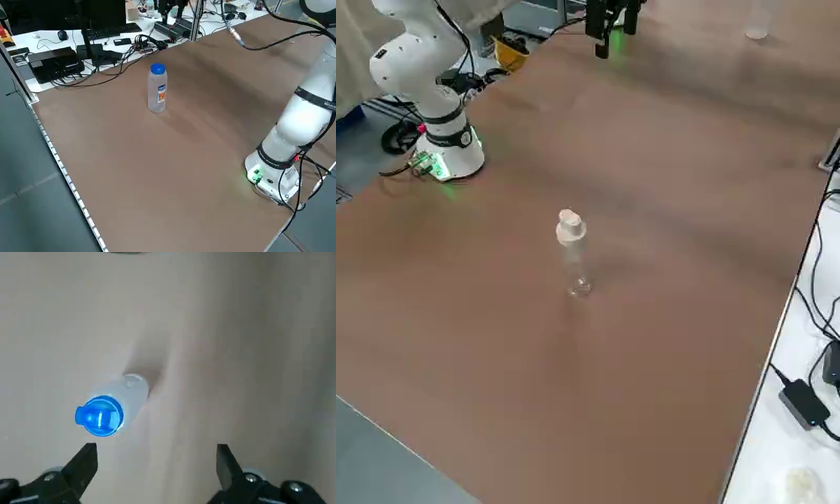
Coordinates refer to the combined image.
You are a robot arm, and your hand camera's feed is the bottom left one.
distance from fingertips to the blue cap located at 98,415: 0.168 metres.
